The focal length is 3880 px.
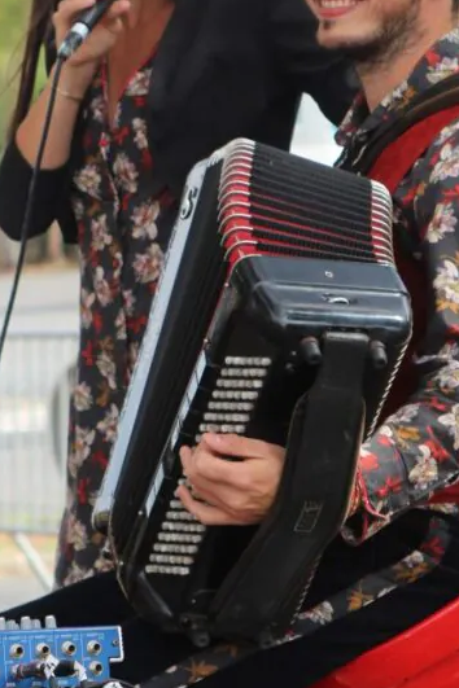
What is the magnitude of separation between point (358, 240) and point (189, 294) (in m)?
0.23

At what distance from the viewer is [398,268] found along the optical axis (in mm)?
5786

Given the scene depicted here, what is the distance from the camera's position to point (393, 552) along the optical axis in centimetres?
562

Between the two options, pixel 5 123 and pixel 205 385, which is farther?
pixel 5 123

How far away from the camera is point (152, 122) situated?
23.2ft

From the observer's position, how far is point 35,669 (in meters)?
5.10

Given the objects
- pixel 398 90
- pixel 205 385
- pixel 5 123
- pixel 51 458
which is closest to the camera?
pixel 205 385

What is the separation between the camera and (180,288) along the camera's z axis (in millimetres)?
5155

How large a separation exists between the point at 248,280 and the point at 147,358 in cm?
51

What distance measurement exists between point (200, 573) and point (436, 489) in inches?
13.6

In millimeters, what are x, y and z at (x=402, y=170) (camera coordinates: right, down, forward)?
(260, -261, 5835)

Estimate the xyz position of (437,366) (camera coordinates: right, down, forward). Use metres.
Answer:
(0.29, 0.03, 5.42)

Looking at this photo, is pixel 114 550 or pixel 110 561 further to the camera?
pixel 110 561

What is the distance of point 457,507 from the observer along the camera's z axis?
5726 millimetres

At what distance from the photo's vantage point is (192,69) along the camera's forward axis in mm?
7046

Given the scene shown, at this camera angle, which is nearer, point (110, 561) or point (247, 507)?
point (247, 507)

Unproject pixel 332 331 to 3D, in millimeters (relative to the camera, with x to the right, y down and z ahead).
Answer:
(127, -16, 4774)

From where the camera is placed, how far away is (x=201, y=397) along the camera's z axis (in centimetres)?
496

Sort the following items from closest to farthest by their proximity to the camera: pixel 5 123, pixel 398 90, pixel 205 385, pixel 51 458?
pixel 205 385 < pixel 398 90 < pixel 5 123 < pixel 51 458

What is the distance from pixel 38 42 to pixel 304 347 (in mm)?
2947

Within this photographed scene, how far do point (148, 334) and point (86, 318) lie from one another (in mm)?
1935

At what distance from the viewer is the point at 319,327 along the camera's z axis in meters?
4.76

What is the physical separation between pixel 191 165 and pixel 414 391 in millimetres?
1498
